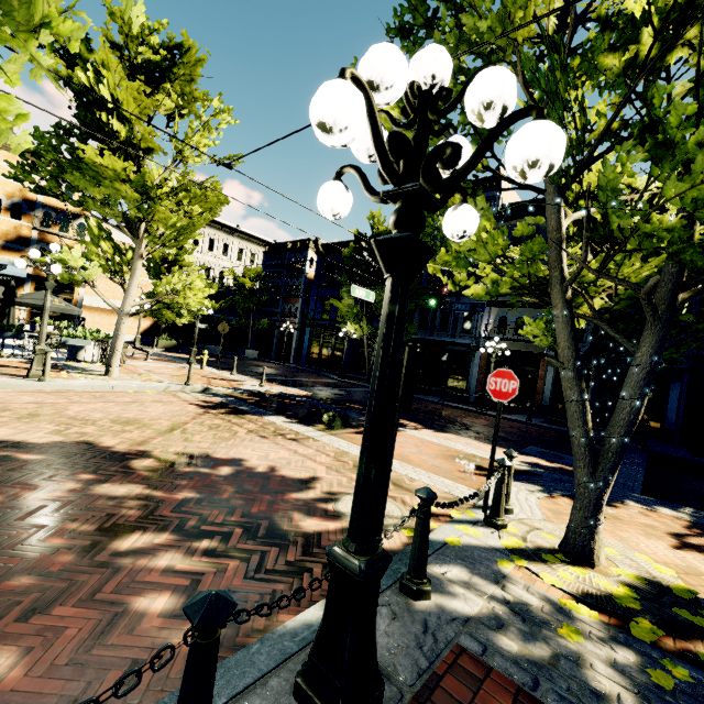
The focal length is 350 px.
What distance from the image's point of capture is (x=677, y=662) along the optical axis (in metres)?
2.65

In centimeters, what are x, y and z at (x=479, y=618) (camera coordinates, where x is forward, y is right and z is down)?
(280, 101, 213)

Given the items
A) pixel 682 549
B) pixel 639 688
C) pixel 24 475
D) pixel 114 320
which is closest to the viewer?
pixel 639 688

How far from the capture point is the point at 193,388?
11.8 m

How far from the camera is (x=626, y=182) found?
11680 mm

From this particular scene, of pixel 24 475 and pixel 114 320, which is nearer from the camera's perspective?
pixel 24 475

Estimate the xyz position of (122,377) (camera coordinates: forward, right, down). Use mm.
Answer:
(11461, -7468, 842)

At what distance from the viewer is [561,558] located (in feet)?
12.9

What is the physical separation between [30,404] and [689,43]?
11485mm

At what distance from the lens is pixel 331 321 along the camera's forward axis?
3033 cm

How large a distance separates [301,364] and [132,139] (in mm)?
23059

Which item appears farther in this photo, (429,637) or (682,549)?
(682,549)

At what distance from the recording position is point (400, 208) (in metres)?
1.92

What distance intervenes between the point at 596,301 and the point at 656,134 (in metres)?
2.35

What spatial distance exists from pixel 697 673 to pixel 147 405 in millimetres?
9997

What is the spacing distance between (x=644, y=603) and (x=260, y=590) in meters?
3.56

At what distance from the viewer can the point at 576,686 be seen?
2307 mm

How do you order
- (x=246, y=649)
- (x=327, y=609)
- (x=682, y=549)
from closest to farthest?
(x=327, y=609) → (x=246, y=649) → (x=682, y=549)

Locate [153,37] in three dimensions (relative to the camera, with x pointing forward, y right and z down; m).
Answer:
(8.97, -5.06, -8.00)

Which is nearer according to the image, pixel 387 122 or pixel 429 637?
pixel 429 637

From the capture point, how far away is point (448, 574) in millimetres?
3334

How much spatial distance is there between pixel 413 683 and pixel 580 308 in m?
4.56

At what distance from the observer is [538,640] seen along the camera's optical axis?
2.66 metres
